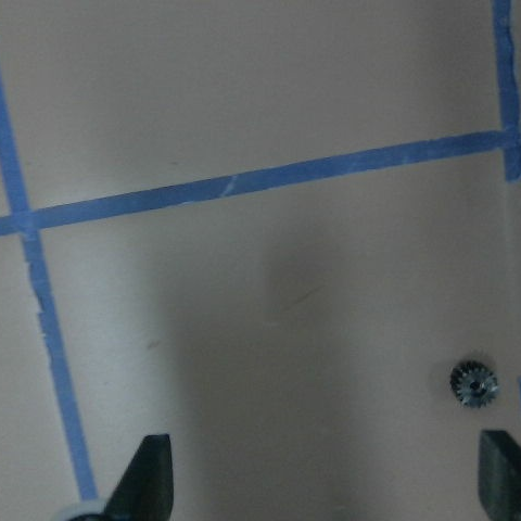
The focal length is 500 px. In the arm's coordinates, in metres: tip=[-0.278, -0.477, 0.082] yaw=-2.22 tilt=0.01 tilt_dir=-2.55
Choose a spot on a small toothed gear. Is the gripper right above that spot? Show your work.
Small toothed gear: pixel (473, 382)
Spot straight below the gripper: (306, 350)
Gap right in the picture ≈ 0.087 m
Gap up in the picture ≈ -0.018 m
Picture right, in the arm's axes = (cos(yaw), sin(yaw)) = (cos(-2.22), sin(-2.22)) = (-0.605, -0.797)
Picture up, in the arm's axes = (-sin(yaw), cos(yaw)) = (0.797, -0.605)
Move = gap right × picture right + gap up × picture up = 0.087 × (-0.605, -0.797) + (-0.018) × (0.797, -0.605) = (-0.067, -0.058) m
Goal = tip + move = (-0.278, -0.477) + (-0.067, -0.058) = (-0.345, -0.535) m
Length of the move = √((-0.067)² + (-0.058)²) = 0.089 m
Lined up (within 0.02 m)? 0.089 ≥ 0.02, so no
